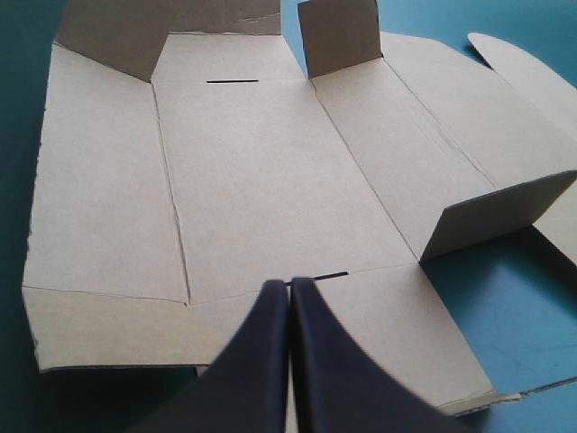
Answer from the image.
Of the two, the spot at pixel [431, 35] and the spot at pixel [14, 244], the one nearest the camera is the spot at pixel [14, 244].
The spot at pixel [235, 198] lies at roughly 347 millimetres from the camera.
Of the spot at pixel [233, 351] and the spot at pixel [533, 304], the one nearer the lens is the spot at pixel [233, 351].
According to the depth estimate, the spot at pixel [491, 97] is 512 millimetres from the camera.
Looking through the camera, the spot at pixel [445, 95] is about 500 millimetres away.
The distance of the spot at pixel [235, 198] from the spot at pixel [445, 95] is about 289 millimetres.
